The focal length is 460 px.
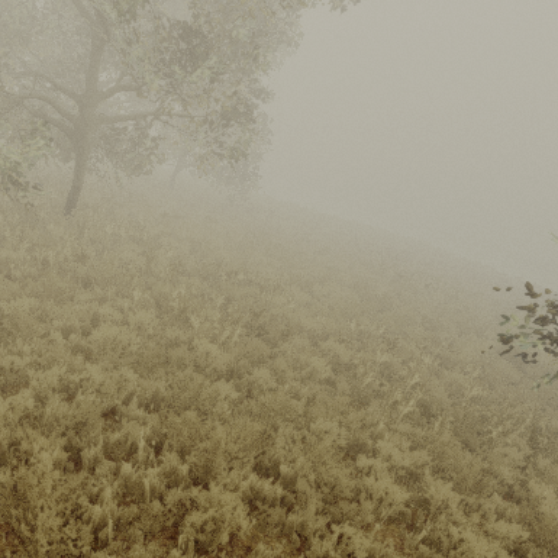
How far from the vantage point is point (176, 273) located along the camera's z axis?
11.4 meters

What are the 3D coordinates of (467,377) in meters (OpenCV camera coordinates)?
(4.01, 2.18, 10.42)

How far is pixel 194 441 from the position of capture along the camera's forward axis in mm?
5077

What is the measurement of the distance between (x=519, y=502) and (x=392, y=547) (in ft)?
9.59

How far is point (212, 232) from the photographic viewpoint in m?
17.5

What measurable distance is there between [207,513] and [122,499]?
1.01 m

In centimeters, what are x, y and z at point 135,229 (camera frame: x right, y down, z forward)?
(-412, -138, 1302)

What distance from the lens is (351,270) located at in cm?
2072

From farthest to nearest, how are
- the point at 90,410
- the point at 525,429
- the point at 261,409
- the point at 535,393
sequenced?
the point at 535,393
the point at 525,429
the point at 261,409
the point at 90,410

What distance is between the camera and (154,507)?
4.09m

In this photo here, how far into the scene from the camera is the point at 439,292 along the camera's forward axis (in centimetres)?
2081

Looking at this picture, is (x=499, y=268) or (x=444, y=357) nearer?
(x=444, y=357)

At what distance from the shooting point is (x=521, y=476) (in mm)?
7504

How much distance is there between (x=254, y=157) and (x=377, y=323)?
17.0 metres

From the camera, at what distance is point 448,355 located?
12.1 metres

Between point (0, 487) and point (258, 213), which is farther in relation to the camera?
point (258, 213)

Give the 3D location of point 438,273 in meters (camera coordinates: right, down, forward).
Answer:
(8.82, -0.17, 27.70)

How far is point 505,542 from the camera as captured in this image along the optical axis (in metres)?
5.67

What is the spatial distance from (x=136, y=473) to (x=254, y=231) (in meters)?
18.8

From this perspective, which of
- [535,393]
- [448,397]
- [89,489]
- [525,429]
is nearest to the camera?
[89,489]

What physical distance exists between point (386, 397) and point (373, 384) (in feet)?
2.43

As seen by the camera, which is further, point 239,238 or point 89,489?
point 239,238
